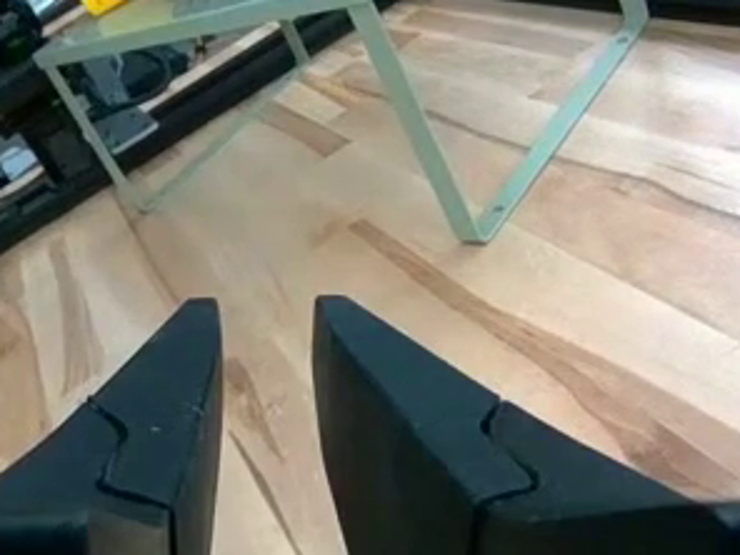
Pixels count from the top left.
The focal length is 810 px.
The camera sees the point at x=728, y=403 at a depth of 348 mm.
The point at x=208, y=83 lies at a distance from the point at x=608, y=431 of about 606 mm.
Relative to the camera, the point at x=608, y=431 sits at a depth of 356 mm.
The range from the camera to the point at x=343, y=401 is 93 mm.
